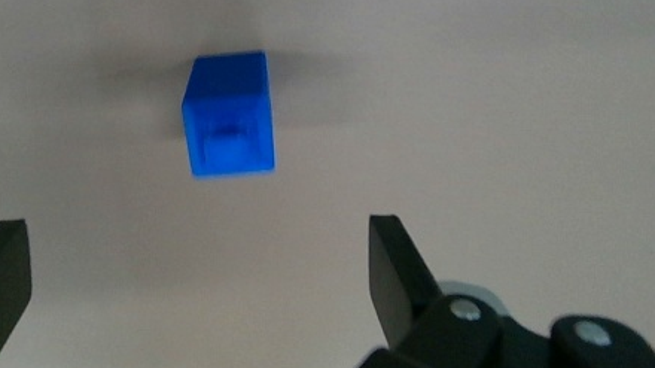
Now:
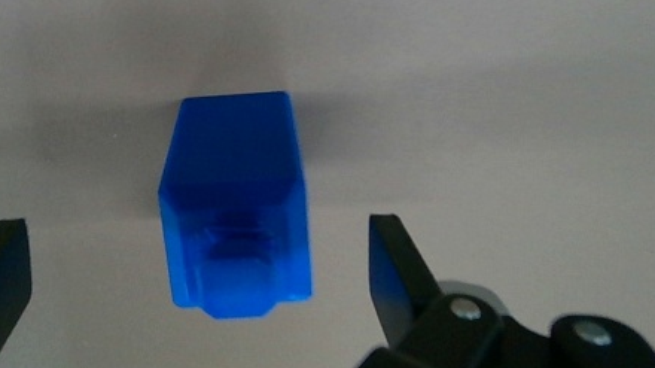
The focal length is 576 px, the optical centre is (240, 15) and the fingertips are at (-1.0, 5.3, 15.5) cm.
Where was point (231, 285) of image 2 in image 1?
[223, 152]
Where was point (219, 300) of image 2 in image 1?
[217, 160]
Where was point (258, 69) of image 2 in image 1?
[243, 34]
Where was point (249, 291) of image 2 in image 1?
[235, 156]
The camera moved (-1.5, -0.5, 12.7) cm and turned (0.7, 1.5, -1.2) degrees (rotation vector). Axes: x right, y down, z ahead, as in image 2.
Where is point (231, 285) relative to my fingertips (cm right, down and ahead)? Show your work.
In image 1: (223, 152)
Lens distortion: small
Corrected for the turn = (223, 152) rotated by (-0.7, -1.5, 1.2) degrees = (205, 159)
Shift in y = 159 - 285 = -126 px
Pixels from centre = 159 - 15 = 144 px
Depth = (focal length * move down - pixels from centre * move ahead) / shift = (576 * (-0.5) - 144 * 12.7) / (-126) = (-288 - 1828.8) / (-126) = -2116.8 / (-126) = 16.8 cm
Right of the camera = (x - centre x) * depth / focal length = (231 - 240) * 16.8 / 576 = -0.3 cm
Down from the camera = (y - centre y) * depth / focal length = (285 - 15) * 16.8 / 576 = 7.9 cm
From the fingertips = (right, down, depth) - fingertips = (-0.3, 7.9, 16.8) - (-1.0, 5.3, 15.5) = (0.7, 2.6, 1.3) cm
Is that point where the fingertips would close? no
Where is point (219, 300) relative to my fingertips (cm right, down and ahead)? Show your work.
In image 1: (217, 160)
Lens distortion: small
Corrected for the turn = (217, 160) rotated by (-0.7, -1.5, 1.2) degrees = (199, 167)
Shift in y = 167 - 300 = -133 px
Pixels from centre = 167 - 15 = 152 px
Depth = (focal length * move down - pixels from centre * move ahead) / shift = (576 * (-0.5) - 152 * 12.7) / (-133) = (-288 - 1930.4) / (-133) = -2218.4 / (-133) = 16.7 cm
Right of the camera = (x - centre x) * depth / focal length = (219 - 240) * 16.7 / 576 = -0.6 cm
Down from the camera = (y - centre y) * depth / focal length = (300 - 15) * 16.7 / 576 = 8.3 cm
From the fingertips = (right, down, depth) - fingertips = (-0.6, 8.3, 16.7) - (-1.0, 5.3, 15.5) = (0.4, 3.0, 1.2) cm
Is that point where the fingertips would close? no
